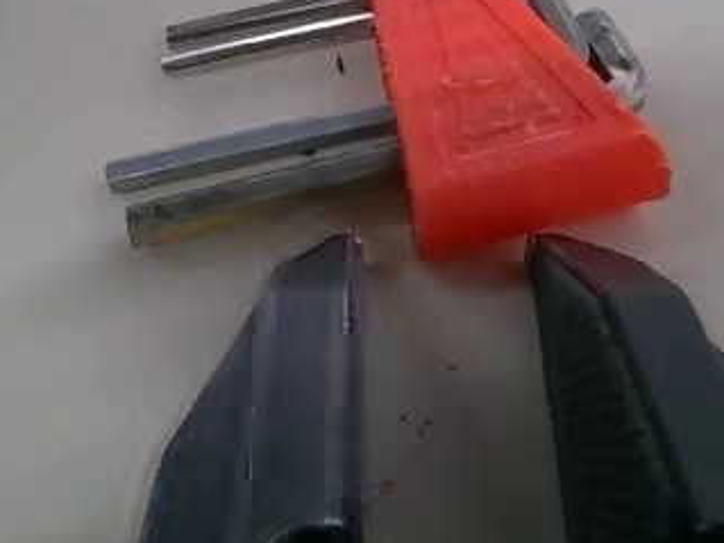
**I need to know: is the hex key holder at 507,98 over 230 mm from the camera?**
Nope

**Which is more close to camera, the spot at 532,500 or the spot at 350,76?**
The spot at 532,500

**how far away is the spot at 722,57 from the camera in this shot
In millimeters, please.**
Approx. 121 mm

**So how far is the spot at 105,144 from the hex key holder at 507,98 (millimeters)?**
Approx. 51 mm

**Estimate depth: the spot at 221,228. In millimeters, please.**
Approx. 107 mm

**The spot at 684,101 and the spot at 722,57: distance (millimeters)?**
Approx. 9 mm

